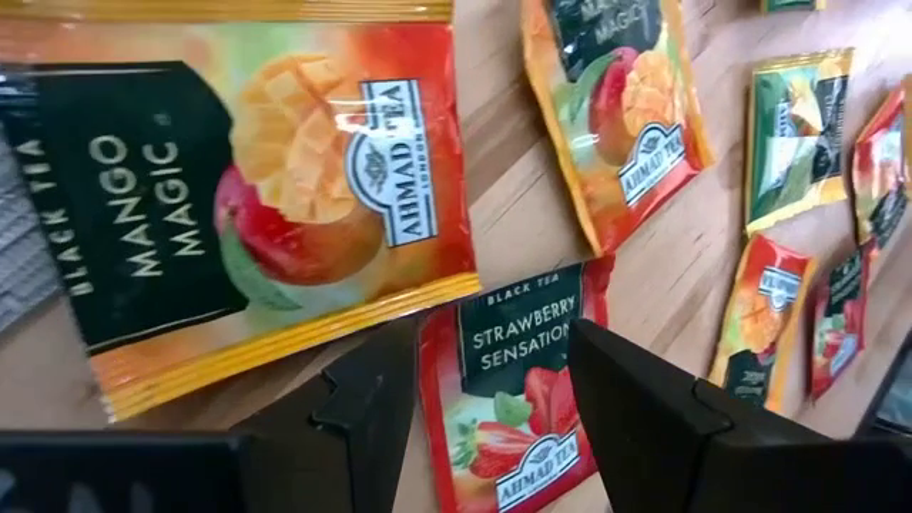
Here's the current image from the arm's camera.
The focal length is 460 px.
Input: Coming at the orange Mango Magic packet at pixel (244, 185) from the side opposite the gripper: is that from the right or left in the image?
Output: left
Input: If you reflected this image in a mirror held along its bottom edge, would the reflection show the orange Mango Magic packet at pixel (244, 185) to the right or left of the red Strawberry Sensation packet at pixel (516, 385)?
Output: left
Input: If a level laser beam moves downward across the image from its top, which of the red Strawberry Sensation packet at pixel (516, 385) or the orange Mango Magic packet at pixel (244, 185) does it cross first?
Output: the orange Mango Magic packet
